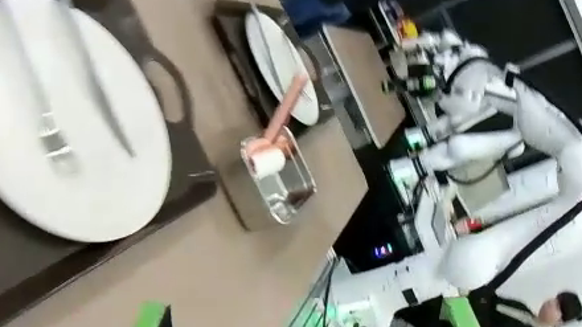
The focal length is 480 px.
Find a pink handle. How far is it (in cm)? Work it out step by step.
Position in the image: (282, 114)
Edge pixels: (268, 140), (302, 74)
Span in pixels = √((302 - 268)² + (140 - 74)²) = 74 px
Physical span ≈ 10.5 cm
Depth = focal length × physical span / span in pixels = 480 × 10.5 / 74 = 68.1 cm
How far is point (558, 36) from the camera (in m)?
4.326
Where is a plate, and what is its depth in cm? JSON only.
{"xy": [114, 193], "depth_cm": 43.4}
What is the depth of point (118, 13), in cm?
54.1
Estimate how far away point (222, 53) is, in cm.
78.7
